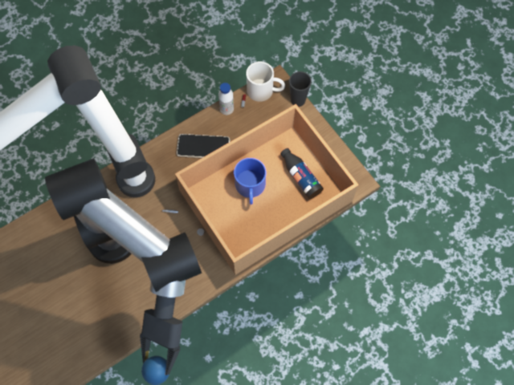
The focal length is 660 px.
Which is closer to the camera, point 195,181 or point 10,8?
point 195,181

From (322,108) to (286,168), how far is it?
1.054 m

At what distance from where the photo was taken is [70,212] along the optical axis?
1.431 meters

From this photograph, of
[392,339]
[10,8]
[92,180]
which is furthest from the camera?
[10,8]

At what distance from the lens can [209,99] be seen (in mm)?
2916

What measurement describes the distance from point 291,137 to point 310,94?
0.999 metres

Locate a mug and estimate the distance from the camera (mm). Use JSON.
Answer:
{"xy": [250, 178], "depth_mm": 1919}

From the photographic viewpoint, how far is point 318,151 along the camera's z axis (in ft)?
6.257

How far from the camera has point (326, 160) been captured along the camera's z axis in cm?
188.7

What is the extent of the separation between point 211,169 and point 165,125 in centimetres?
102.8

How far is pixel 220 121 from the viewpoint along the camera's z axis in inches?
78.70

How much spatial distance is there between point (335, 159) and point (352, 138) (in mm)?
1053

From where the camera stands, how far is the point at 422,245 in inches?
104.65

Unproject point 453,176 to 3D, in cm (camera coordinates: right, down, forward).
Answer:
(82.7, -6.9, 277.7)

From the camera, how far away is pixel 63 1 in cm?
311.8

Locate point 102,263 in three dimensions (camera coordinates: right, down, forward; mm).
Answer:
(-428, 197, 1826)

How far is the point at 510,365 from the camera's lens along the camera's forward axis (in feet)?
8.131

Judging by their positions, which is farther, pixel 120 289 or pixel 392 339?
pixel 392 339
